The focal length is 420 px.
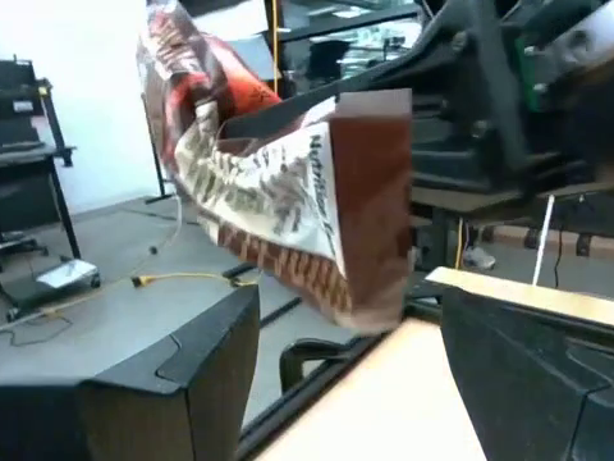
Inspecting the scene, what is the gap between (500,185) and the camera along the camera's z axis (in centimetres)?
12.0

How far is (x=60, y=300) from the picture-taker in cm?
299.8

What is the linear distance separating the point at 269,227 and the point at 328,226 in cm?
3.0

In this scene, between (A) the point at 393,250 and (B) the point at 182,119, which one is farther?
(B) the point at 182,119

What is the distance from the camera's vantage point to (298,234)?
0.339 ft

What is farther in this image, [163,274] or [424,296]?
[163,274]

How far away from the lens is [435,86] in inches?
5.08

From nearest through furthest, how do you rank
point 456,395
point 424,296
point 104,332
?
point 456,395 < point 424,296 < point 104,332

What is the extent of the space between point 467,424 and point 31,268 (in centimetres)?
362.3

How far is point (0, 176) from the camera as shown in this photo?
2.562m

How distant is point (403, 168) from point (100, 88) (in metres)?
4.722

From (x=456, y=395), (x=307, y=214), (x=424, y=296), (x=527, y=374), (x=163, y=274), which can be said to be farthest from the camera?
(x=163, y=274)

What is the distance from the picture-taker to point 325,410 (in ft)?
1.398

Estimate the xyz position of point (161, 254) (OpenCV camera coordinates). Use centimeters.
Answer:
(-134.7, 22.0, 382.3)

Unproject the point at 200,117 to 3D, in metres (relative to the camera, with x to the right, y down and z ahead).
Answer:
(-0.033, -0.035, 0.129)

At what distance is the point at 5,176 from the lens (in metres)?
2.579

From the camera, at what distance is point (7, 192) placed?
258.9 centimetres

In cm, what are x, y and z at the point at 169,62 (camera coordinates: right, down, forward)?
(-4.5, -5.5, 13.4)

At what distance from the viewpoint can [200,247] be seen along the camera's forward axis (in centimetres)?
393.0

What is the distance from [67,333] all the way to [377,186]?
296.2 centimetres

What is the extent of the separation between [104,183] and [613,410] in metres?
4.844

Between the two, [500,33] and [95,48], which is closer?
[500,33]

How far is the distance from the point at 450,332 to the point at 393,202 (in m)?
0.039
